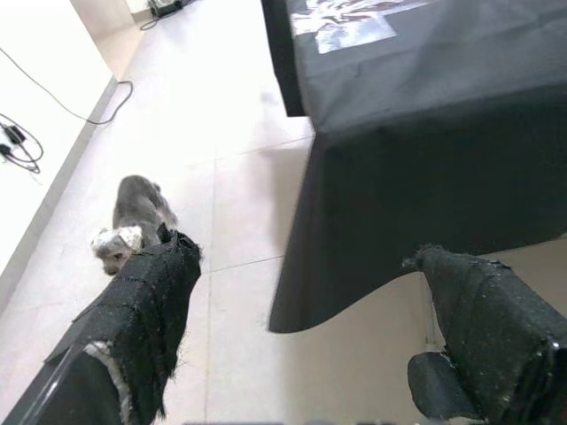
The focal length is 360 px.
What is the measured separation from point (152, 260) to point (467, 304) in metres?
0.072

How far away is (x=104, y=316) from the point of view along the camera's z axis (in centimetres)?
6.5

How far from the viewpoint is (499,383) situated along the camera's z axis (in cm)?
6.8

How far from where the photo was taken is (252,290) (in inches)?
37.59

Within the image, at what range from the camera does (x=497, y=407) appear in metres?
0.070

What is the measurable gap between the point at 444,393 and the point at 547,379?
0.023 meters

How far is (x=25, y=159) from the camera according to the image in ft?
4.226

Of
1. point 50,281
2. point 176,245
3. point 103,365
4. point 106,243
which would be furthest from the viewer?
point 50,281

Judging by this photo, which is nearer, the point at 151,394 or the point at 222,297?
the point at 151,394

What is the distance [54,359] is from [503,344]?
0.081 meters

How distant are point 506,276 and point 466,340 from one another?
0.017m

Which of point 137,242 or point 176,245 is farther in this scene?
point 137,242

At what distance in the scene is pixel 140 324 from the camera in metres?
0.068

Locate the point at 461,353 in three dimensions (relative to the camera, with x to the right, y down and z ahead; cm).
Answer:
(3.9, 3.2, 8.1)

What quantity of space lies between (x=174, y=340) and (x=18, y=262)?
1.379m

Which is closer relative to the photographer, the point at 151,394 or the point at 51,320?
the point at 151,394

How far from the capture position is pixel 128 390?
0.067 metres

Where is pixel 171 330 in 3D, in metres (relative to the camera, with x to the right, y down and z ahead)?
(-0.026, 0.026, 0.079)

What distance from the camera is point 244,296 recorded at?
950 mm

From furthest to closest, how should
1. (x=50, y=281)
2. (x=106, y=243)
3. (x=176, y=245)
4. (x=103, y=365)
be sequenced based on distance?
1. (x=50, y=281)
2. (x=106, y=243)
3. (x=176, y=245)
4. (x=103, y=365)

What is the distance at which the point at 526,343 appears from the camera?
62mm

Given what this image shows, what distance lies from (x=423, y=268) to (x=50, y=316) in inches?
47.24

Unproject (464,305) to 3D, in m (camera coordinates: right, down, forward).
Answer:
(0.040, 0.021, 0.082)
